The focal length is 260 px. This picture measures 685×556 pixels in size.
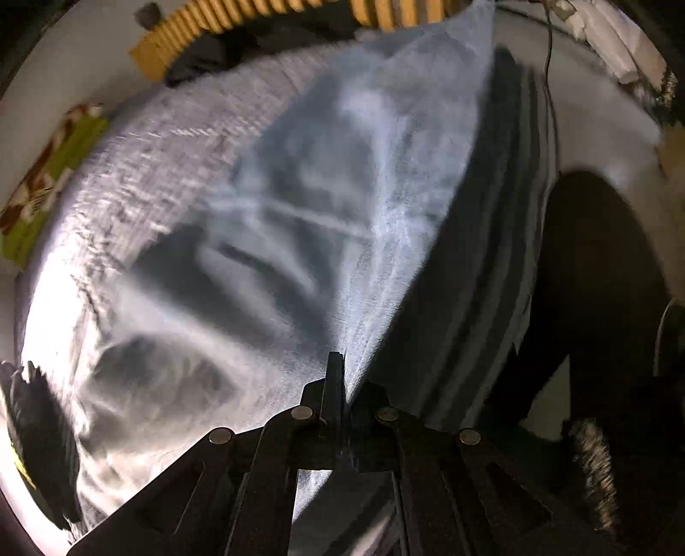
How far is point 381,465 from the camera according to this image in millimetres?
64

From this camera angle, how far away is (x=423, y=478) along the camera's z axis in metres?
0.049

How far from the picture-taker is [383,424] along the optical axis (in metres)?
0.075

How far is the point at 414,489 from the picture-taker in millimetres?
46
